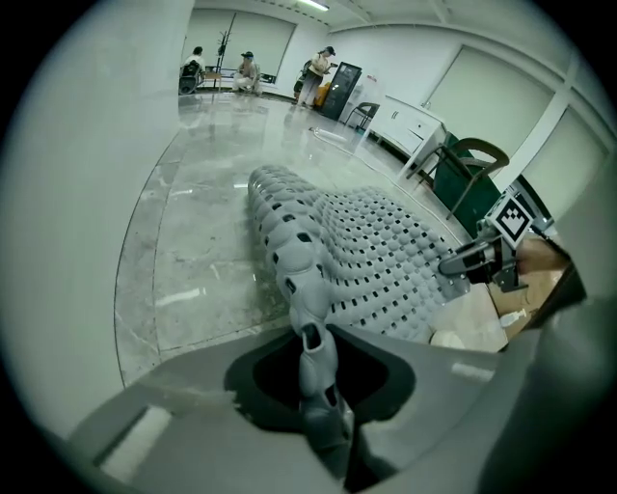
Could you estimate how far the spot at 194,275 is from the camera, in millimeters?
149 mm
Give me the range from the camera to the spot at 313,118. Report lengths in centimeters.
135.5 cm
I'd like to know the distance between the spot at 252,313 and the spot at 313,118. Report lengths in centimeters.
201.8 cm
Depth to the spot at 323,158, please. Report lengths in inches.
20.1 in
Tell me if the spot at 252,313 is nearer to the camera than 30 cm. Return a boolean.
True
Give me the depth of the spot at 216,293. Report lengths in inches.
5.9 in
